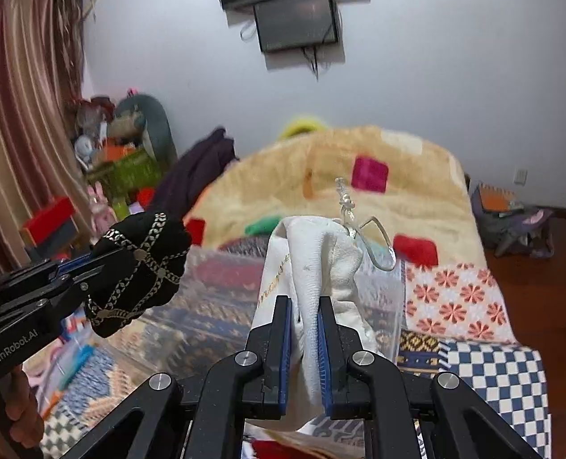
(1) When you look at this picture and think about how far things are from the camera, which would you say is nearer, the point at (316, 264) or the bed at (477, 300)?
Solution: point at (316, 264)
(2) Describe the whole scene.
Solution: Black gripper jaws reach in from the bottom of the view, around a white cloth near a clear plastic container. Behind them are patterned fabrics in patchwork, checks and flower prints, with a pile of assorted items to the left. The background is a plain pale wall with a dark box-like object mounted near the top.
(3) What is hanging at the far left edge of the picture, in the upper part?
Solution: A brownish curtain
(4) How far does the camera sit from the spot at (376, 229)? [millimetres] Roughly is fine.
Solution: 516
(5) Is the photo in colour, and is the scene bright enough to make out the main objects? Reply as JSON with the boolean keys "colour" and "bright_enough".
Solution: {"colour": true, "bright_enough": true}
